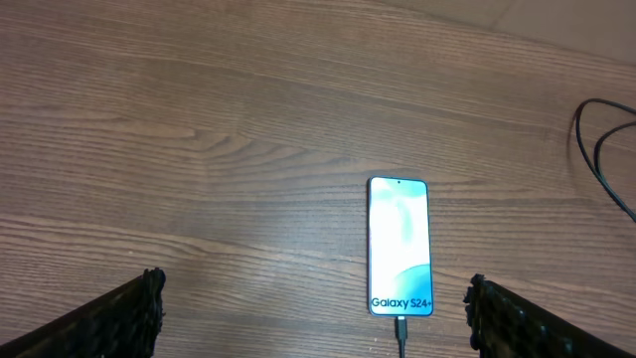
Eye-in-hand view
range to the phone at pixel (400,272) from gripper tips: 295mm
